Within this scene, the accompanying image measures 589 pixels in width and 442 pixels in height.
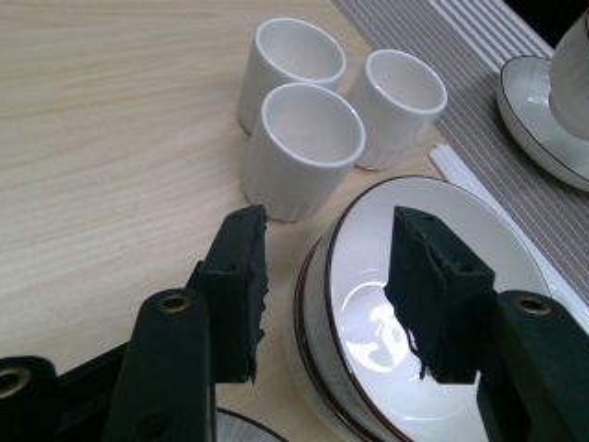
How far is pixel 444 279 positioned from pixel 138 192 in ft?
0.699

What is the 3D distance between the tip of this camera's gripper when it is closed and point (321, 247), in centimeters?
5.1

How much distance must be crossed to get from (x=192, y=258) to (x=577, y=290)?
0.301m

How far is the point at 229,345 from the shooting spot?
8.1 cm

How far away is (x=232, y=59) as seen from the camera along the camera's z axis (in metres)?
0.335

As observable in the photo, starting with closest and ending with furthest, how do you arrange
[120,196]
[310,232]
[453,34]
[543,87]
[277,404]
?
1. [277,404]
2. [120,196]
3. [310,232]
4. [543,87]
5. [453,34]

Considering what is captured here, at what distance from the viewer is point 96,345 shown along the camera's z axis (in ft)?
0.651

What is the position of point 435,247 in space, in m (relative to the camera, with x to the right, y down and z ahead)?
(0.030, 0.006, 0.084)

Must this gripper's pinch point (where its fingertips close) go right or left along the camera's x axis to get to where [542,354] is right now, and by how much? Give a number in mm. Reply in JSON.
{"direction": "right", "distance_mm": 27}

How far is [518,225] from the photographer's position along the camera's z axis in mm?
337

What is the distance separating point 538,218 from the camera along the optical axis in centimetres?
35.0

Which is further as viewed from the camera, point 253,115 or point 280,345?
point 253,115

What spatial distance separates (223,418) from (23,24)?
30.4 centimetres

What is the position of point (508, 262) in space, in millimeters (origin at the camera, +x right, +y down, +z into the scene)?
(103, 20, 190)

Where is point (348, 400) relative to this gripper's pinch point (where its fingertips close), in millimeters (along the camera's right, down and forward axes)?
(10, 58, 32)

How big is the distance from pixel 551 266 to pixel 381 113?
19.6 cm

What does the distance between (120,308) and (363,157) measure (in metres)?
0.194

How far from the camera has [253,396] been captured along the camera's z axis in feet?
0.682

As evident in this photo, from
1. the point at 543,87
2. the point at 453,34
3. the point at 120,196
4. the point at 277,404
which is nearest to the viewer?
the point at 277,404

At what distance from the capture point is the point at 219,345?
3.19 inches

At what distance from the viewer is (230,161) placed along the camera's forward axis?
0.281m

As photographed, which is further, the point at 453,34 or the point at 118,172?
the point at 453,34

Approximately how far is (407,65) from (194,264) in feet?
0.678

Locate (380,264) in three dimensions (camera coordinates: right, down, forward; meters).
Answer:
(0.043, 0.022, 0.201)

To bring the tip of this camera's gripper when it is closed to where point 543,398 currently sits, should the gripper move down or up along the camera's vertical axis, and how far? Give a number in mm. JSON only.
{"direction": "down", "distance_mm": 16}

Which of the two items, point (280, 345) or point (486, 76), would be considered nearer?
point (280, 345)

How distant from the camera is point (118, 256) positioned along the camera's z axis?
0.733 ft
